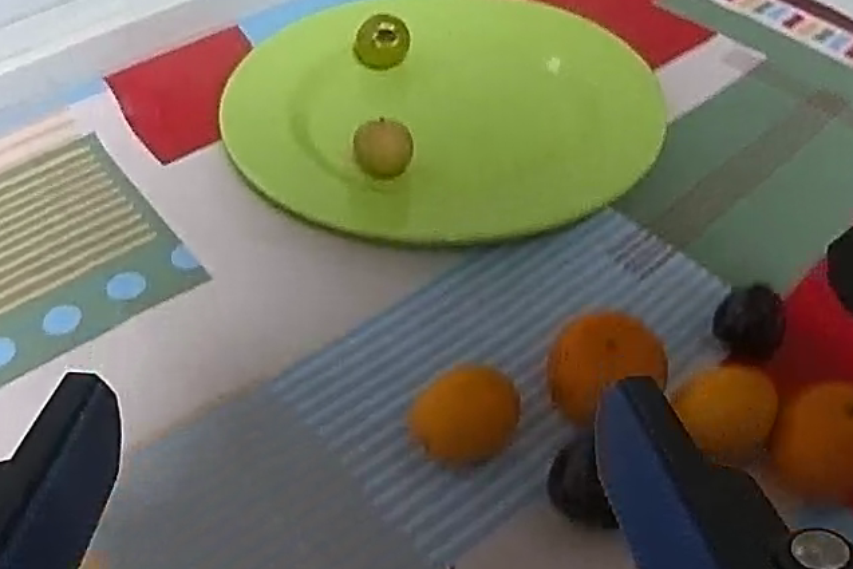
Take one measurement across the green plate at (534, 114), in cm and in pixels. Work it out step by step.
Physical span: about 21.9 cm
Edge pixels: (220, 117), (666, 117)
Span in pixels = 666 - 220 = 446 px
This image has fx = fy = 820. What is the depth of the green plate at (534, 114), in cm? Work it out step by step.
Distance = focal length * physical span / span in pixels = 820 * 21.9 / 446 = 40.3 cm
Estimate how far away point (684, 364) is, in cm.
28.6
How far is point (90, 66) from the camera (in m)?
0.440
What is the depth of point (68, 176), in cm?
40.1
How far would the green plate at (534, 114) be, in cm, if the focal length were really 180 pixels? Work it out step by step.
Distance = focal length * physical span / span in pixels = 180 * 21.9 / 446 = 8.8 cm
